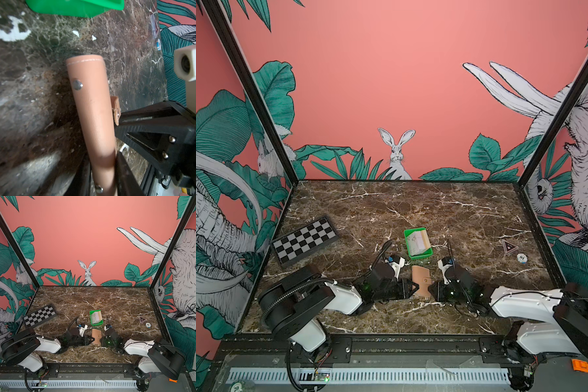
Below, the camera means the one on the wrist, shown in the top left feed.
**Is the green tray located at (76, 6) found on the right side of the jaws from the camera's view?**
Nope.

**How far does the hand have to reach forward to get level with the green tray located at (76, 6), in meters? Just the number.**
0.049

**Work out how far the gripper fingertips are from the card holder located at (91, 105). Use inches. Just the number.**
1.9

